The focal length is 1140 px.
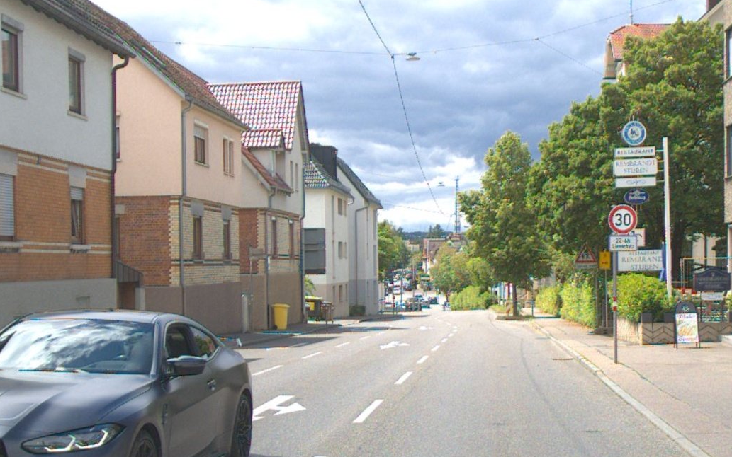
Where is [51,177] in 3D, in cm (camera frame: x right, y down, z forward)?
(-710, -110, 2624)

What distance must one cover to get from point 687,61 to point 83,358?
36.0 m

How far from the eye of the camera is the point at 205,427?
30.0 feet

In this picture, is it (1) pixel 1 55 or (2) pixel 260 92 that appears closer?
(1) pixel 1 55

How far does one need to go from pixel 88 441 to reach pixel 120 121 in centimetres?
3064

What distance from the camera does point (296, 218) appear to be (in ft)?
191

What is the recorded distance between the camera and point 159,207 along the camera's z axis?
121 ft

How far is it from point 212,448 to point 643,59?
118 ft

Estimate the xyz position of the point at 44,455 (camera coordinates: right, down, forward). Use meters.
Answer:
(-1.98, 1.34, 7.08)

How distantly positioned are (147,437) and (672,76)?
3585 centimetres

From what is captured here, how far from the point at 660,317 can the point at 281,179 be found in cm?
2614

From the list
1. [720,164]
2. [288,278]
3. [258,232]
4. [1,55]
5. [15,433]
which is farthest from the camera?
[288,278]

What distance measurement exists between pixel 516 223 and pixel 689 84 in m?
29.6

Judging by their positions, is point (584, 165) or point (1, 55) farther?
point (584, 165)

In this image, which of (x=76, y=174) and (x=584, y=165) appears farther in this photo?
(x=584, y=165)

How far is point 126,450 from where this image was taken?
24.5ft

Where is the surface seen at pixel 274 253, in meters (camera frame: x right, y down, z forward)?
(-4.18, 1.13, 52.67)

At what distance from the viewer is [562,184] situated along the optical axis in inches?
1583

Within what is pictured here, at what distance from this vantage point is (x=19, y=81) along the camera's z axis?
81.4 ft

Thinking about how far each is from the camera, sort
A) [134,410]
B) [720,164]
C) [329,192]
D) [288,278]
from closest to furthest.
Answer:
[134,410] → [720,164] → [288,278] → [329,192]

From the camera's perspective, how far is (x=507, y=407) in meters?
16.0

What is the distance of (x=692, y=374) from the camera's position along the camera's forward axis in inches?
810

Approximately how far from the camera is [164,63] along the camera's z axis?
4454 cm
